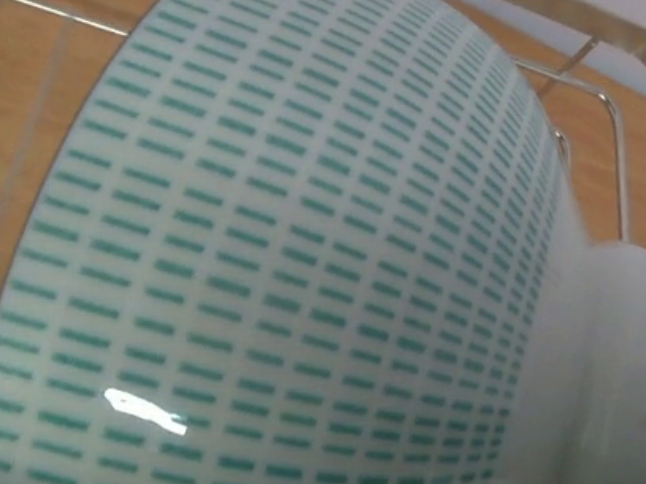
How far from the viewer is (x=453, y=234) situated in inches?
2.42

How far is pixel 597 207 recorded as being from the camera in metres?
0.35

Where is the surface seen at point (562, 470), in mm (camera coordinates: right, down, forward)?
(28, 26, 72)

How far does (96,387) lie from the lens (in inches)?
1.98

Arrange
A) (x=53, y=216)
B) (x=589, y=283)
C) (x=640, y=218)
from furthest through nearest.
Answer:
(x=640, y=218) → (x=589, y=283) → (x=53, y=216)

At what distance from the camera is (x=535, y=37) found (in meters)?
0.36

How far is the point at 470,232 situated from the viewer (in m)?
0.06

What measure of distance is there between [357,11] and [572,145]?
1.054 feet

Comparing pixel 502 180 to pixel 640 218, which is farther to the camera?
pixel 640 218

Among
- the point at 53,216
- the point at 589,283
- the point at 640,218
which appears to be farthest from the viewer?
the point at 640,218

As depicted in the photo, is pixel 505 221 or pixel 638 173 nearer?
pixel 505 221

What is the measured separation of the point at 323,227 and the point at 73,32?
0.867ft

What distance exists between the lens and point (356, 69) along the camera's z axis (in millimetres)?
62

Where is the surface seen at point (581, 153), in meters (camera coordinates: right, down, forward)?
(0.150, -0.052, 0.356)

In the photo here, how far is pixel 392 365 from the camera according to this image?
57 mm

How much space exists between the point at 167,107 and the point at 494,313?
38 mm

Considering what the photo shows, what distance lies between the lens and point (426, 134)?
0.06 m

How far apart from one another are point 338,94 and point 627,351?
1.75 inches

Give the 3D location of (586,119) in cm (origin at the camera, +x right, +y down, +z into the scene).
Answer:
(15.6, -7.3, 36.3)

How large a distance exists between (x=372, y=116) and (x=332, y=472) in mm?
33

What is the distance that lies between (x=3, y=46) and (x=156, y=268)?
0.854 feet

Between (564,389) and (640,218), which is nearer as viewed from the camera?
(564,389)

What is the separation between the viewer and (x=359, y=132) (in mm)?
59
